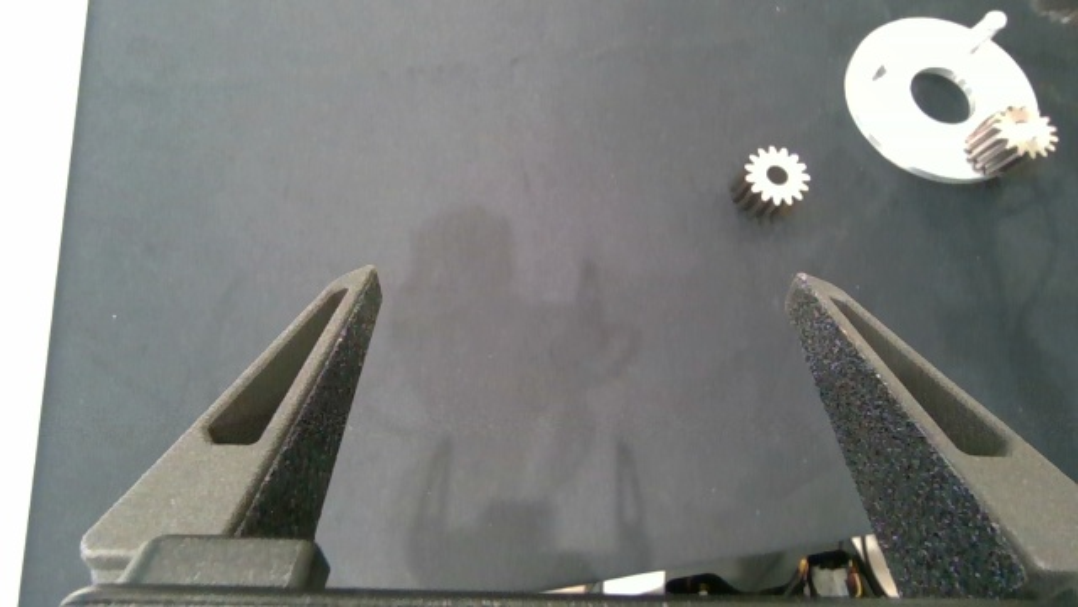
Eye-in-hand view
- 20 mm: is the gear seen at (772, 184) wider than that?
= Yes
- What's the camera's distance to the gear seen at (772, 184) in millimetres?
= 352
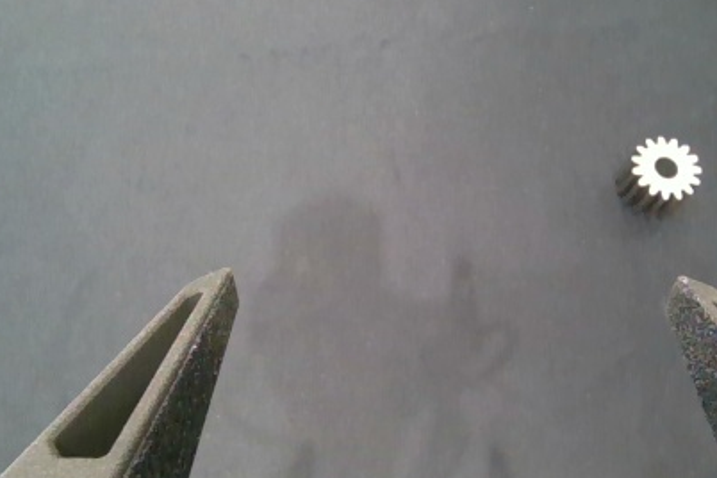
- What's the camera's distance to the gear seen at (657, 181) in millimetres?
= 345
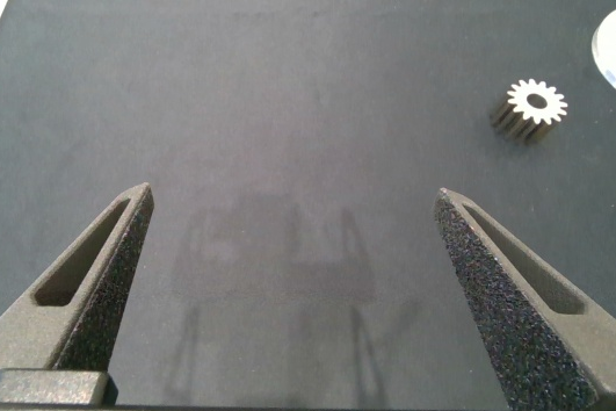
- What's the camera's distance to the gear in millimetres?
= 273
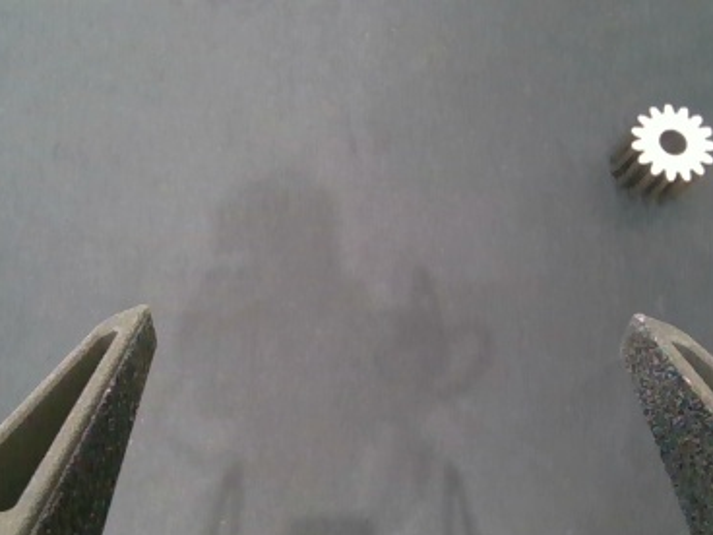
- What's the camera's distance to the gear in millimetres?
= 315
